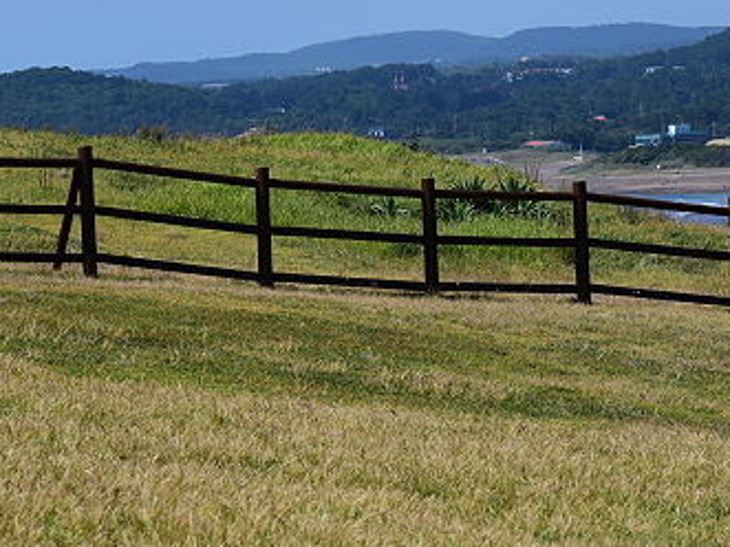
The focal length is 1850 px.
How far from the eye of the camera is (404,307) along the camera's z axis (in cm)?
2205

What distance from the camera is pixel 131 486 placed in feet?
30.1

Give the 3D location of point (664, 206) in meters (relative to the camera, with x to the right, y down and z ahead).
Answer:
(4.19, -0.94, 25.87)

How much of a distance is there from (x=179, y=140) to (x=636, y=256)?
15.1m

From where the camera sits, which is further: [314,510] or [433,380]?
[433,380]

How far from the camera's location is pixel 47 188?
3713 cm

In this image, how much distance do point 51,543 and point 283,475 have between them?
2484mm

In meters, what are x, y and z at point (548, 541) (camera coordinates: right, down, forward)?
(0.90, 1.31, 9.12)

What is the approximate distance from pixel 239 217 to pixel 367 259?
484cm

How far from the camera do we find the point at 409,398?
49.0 ft

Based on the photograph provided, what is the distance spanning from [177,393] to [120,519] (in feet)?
15.3

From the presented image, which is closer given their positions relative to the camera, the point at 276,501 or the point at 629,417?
the point at 276,501

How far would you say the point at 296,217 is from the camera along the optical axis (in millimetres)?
37306

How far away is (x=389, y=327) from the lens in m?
20.0

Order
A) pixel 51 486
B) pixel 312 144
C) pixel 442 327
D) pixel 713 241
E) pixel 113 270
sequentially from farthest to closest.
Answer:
pixel 312 144
pixel 713 241
pixel 113 270
pixel 442 327
pixel 51 486

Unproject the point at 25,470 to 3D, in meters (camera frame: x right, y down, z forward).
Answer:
(-1.71, 0.99, 9.28)

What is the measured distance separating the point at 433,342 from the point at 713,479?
779cm

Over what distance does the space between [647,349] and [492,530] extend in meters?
11.1

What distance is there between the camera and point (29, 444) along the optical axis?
10175mm

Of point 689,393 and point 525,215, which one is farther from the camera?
point 525,215

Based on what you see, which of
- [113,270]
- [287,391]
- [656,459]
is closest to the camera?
[656,459]

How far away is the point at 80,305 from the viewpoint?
1840 centimetres

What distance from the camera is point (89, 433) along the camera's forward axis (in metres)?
10.8
